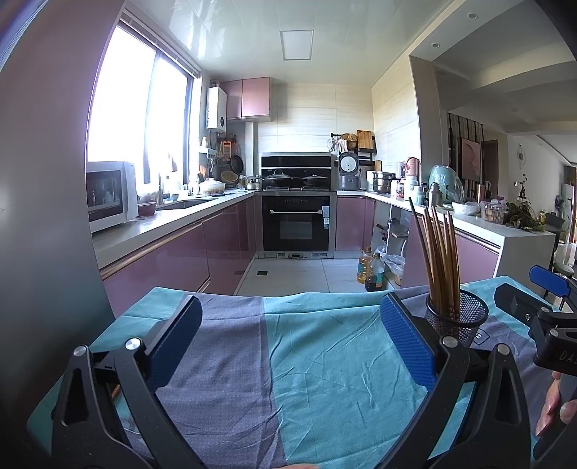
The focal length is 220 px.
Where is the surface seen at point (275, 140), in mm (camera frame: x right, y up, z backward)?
(-194, 1182, -2656)

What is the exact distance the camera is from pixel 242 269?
1902 millimetres

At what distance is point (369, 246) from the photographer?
2299mm

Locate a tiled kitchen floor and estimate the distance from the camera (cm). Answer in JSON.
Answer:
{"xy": [289, 274], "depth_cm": 210.6}

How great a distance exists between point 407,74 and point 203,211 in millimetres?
2067

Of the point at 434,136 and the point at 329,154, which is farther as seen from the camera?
the point at 329,154

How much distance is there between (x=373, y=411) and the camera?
168 mm

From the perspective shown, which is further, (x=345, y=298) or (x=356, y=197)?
(x=356, y=197)

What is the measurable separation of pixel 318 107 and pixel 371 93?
0.788 m

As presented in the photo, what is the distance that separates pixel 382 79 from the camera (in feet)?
6.651

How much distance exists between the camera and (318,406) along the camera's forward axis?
18.4 cm

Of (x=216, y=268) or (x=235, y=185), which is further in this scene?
(x=235, y=185)

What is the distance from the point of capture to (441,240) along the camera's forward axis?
0.792 feet

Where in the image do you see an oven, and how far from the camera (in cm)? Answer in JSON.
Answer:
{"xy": [296, 224], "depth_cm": 239.2}

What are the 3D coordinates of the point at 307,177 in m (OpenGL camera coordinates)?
(0.184, 0.626, -2.439)

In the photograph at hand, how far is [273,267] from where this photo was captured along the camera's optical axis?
2.272m

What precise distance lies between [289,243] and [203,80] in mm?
2089

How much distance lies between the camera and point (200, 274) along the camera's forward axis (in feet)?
3.301

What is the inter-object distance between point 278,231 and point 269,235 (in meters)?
0.109
